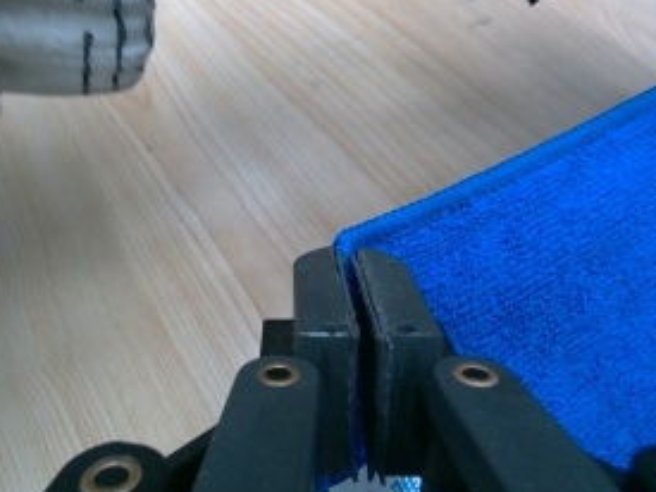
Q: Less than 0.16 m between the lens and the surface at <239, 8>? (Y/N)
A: N.
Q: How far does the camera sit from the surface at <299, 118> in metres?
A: 0.232 m.
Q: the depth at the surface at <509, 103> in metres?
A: 0.244 m.
